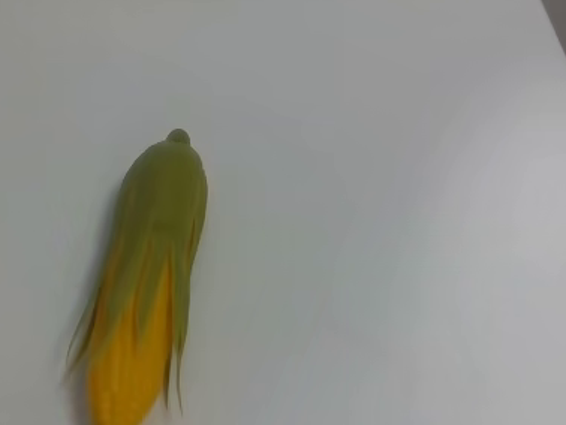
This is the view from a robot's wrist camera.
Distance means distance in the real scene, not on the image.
The distance of pixel (x=382, y=368) from pixel (x=142, y=421) is about twelve centimetres.
Seen from the camera, pixel (x=382, y=368) lies at a depth of forty-six centimetres.
The 3D distance between pixel (x=313, y=323) and pixel (x=348, y=193) comes to ten centimetres.
Looking through the camera, pixel (x=313, y=323) is about forty-seven centimetres away.
